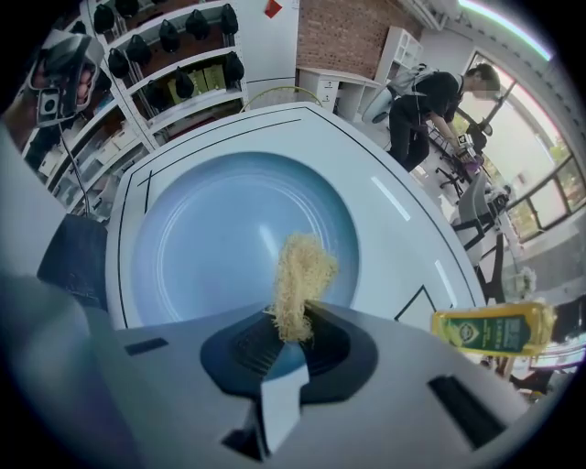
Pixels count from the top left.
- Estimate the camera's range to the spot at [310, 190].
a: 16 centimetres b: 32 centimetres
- a
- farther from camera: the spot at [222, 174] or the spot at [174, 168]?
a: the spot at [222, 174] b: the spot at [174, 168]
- b
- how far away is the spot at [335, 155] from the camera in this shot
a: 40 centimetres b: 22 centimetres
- b
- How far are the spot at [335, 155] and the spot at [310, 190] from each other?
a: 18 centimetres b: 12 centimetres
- b
